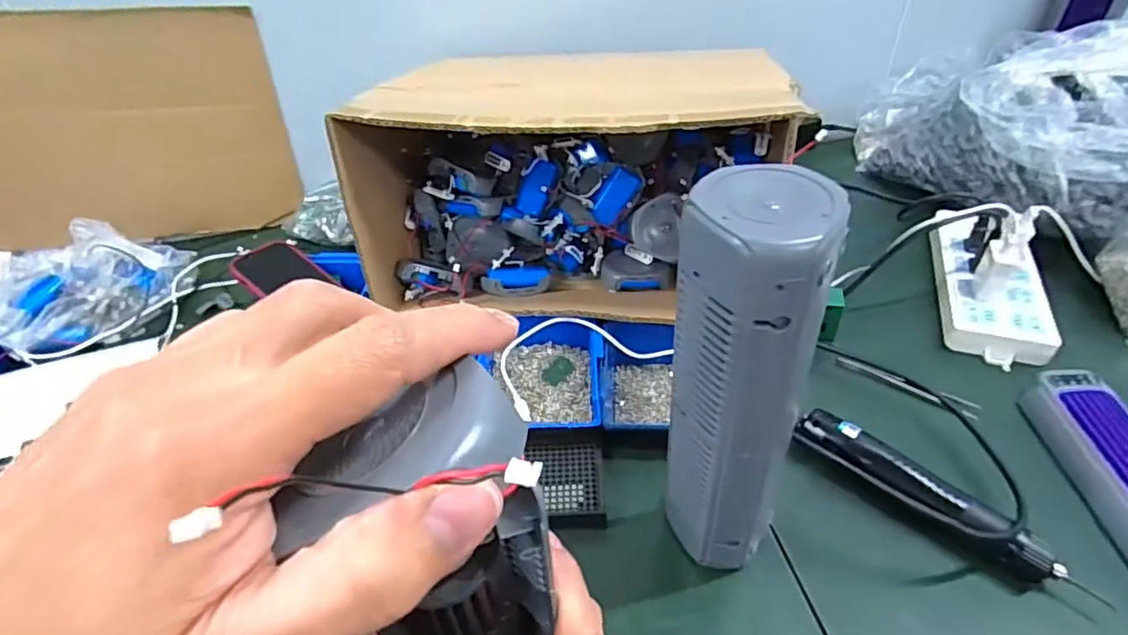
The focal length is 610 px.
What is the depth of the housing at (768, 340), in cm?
40.3
